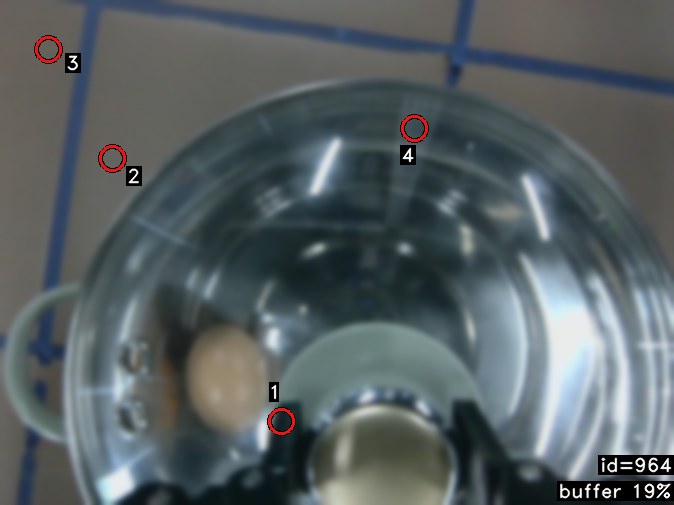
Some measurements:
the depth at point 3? About 32.6 centimetres.
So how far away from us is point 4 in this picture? About 20.0 centimetres.
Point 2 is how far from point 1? About 25.5 centimetres.
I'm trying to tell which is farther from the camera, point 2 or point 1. Point 2.
